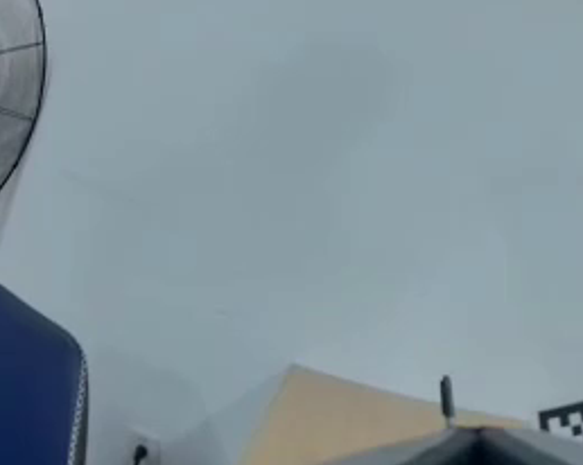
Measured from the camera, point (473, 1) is 72.9cm away.
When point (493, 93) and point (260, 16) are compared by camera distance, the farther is point (260, 16).
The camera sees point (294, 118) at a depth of 81.5cm.
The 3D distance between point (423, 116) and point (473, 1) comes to 37.0cm.
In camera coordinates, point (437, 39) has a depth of 74.7cm.
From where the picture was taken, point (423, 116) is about 75.0cm away.
